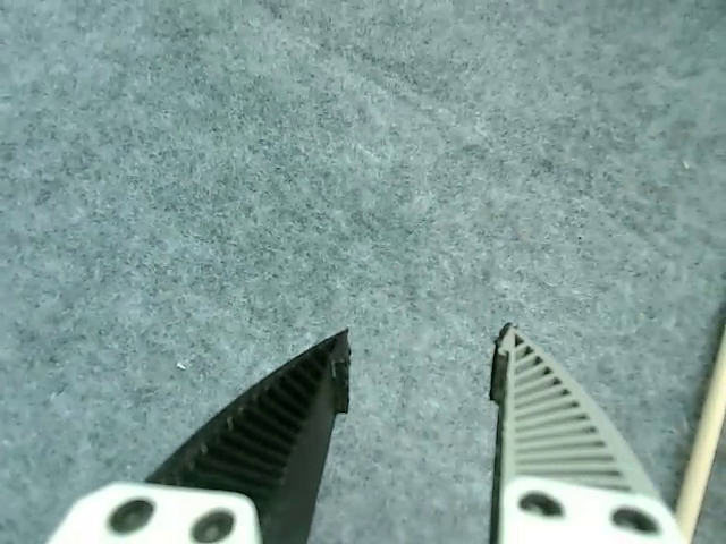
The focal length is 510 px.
Question: How far is the spot at pixel column 250, row 41 from where the picture was taken in meters?
Answer: 0.180

Question: does the spot at pixel column 323, row 45 sit closer to the lens than the spot at pixel column 538, row 388 does
Answer: No

Question: If I'm looking through this camera, how far away is the spot at pixel column 393, row 35 in meters?
Answer: 0.179

Question: Tell me how far it is between the spot at pixel column 558, row 268 and the spot at pixel column 393, row 35. I need it in meters.
Answer: 0.098

Question: Checking: how far is the spot at pixel column 558, row 268 from my camera right now in meters?
Answer: 0.170

Question: The spot at pixel column 504, row 98 — depth in meters?
Answer: 0.176

Question: Determine whether the spot at pixel column 433, row 472 is located at a distance greater than 0.074 m from the camera.
Answer: Yes

Question: How far off is the spot at pixel column 323, row 45 from the spot at pixel column 250, row 41 in meters?
Answer: 0.026

